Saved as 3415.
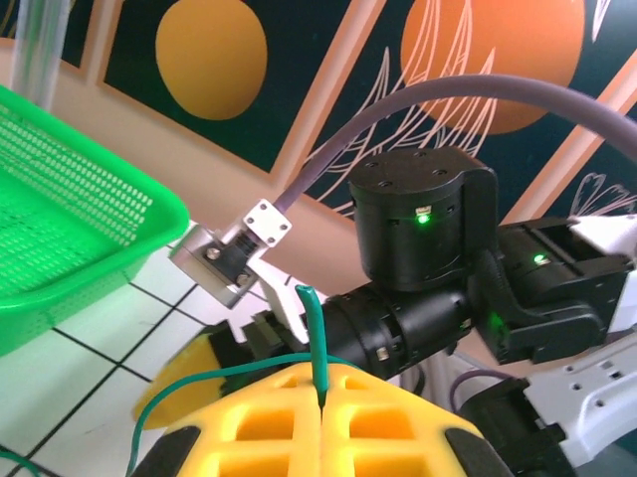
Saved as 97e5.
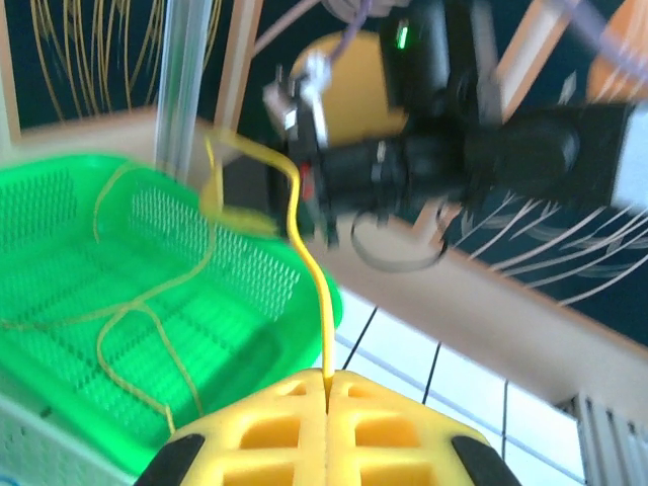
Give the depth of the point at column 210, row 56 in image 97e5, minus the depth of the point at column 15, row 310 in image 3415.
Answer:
34.1 centimeters
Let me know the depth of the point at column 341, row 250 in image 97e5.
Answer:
about 63.4 centimeters
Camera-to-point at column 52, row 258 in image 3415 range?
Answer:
about 41.5 centimeters
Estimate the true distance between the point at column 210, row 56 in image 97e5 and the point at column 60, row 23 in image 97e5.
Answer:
about 20.4 centimeters
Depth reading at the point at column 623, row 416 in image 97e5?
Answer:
about 55.3 centimeters
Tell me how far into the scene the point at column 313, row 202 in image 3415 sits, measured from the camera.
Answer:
about 63.9 centimeters
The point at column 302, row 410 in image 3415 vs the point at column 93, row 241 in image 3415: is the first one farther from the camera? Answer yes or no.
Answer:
no
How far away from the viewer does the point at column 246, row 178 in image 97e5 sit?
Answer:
about 27.6 centimeters
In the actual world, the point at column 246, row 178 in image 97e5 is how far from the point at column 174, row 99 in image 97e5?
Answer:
about 41.9 centimeters
